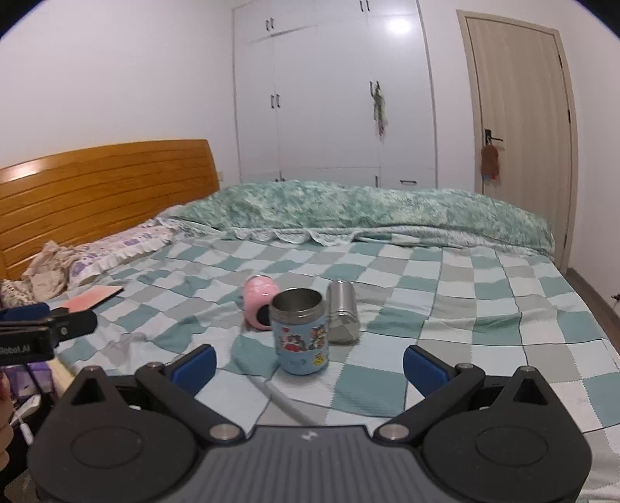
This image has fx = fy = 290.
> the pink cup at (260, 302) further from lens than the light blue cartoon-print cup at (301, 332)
yep
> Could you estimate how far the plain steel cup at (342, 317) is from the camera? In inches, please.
18.6 inches
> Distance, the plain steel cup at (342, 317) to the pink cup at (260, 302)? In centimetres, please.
15.0 centimetres
